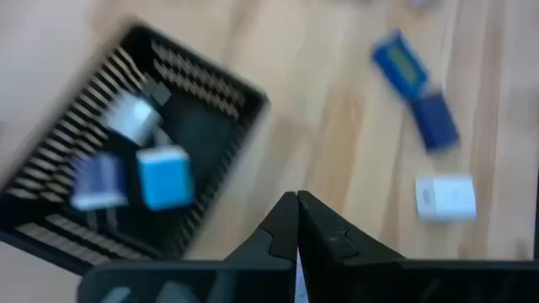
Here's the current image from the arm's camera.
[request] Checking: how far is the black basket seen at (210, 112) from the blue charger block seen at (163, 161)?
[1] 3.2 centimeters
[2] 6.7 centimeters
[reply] [2]
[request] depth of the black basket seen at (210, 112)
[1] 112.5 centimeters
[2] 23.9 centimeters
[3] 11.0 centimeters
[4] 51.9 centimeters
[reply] [2]
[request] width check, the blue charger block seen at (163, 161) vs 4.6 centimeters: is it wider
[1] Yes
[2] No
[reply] [2]
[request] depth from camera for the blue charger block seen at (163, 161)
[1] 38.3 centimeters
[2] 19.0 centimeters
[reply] [2]
